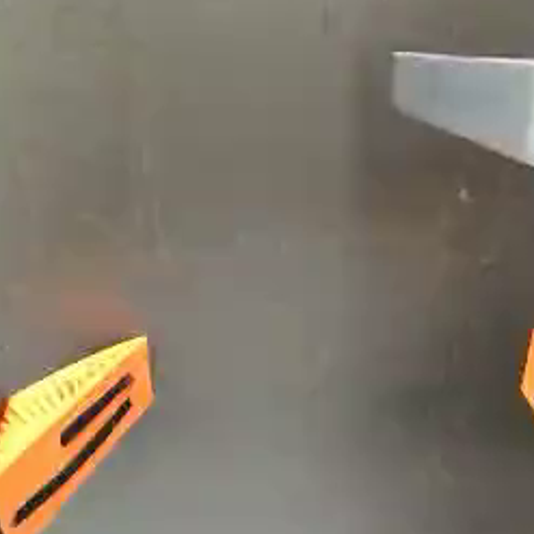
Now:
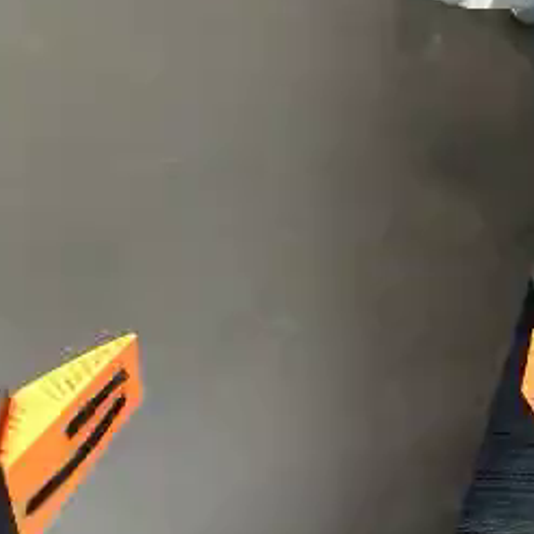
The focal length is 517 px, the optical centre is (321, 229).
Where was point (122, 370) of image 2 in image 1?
moved
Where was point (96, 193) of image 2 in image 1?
out of view
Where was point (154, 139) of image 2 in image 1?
out of view
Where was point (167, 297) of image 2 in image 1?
out of view
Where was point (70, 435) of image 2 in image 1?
on the gripper
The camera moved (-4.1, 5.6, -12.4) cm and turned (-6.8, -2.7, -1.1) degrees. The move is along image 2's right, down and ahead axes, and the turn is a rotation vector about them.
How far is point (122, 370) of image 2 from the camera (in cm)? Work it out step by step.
In image 1: it moved, so can't triangulate
Estimated depth ≈ 17.5 cm
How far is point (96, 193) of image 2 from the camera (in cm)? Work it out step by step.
In image 1: out of view, so can't triangulate
Estimated depth ≈ 33.9 cm
